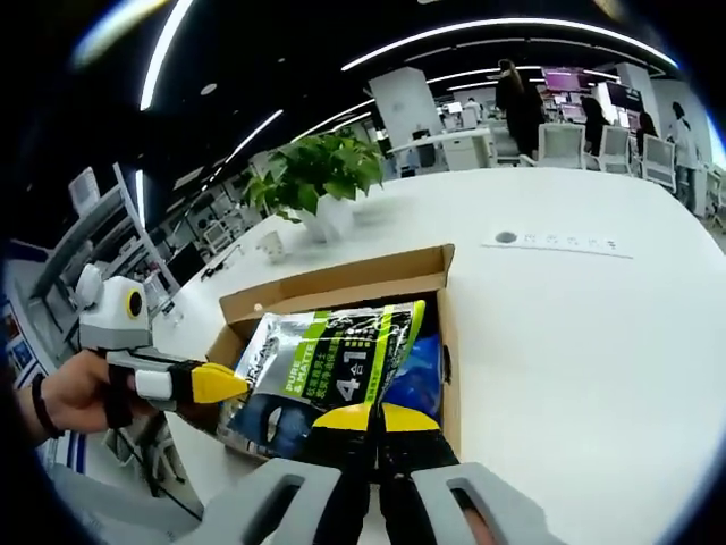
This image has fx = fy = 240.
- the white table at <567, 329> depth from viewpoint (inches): 8.0
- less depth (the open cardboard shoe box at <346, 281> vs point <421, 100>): open cardboard shoe box at <346, 281>
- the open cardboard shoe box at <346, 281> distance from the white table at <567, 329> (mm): 329
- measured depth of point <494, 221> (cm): 43.6
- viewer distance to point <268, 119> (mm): 3877
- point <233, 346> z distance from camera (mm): 293
